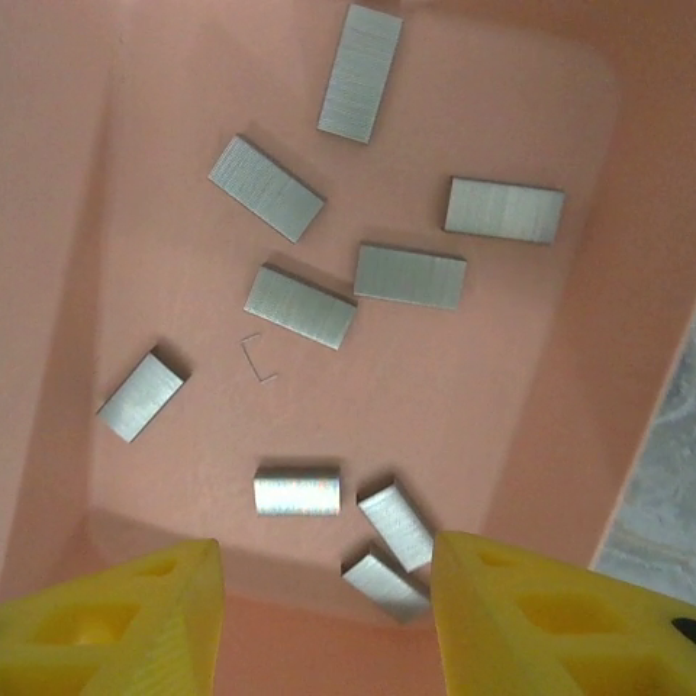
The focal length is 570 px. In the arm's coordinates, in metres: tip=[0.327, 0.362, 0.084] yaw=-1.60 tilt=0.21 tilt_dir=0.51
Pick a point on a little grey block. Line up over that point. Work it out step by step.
Little grey block: pixel (242, 173)
Going straight down, the gripper lands at: (349, 419)
Gap right in the image ≈ -0.024 m
Gap up in the image ≈ 0.064 m
Image right, in the arm's axes = (cos(yaw), sin(yaw)) = (cos(-1.60), sin(-1.60)) = (-0.029, -1.000)
Image up, in the arm's axes = (-sin(yaw), cos(yaw)) = (1.000, -0.029)
Move = gap right * image right + gap up * image up = -0.024 * (-0.029, -1.000) + 0.064 * (1.000, -0.029) = (0.065, 0.022) m
Target = tip + move = (0.327, 0.362) + (0.065, 0.022) = (0.392, 0.384) m
Length of the move = sqrt(0.065^2 + 0.022^2) = 0.069 m
Lined up already (within 0.02 m)? 0.069 >= 0.02, so no
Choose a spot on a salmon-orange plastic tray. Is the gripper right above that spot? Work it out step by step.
Salmon-orange plastic tray: pixel (508, 405)
Going straight down, the gripper lands at: (349, 419)
Gap right in the image ≈ 0.042 m
Gap up in the image ≈ 0.004 m
Image right, in the arm's axes = (cos(yaw), sin(yaw)) = (cos(-1.60), sin(-1.60)) = (-0.029, -1.000)
Image up, in the arm's axes = (-sin(yaw), cos(yaw)) = (1.000, -0.029)
Move = gap right * image right + gap up * image up = 0.042 * (-0.029, -1.000) + 0.004 * (1.000, -0.029) = (0.003, -0.042) m
Target = tip + move = (0.327, 0.362) + (0.003, -0.042) = (0.330, 0.320) m
Length of the move = sqrt(0.003^2 + (-0.042)^2) = 0.042 m
Lined up (within 0.02 m)? 0.042 >= 0.02, so no
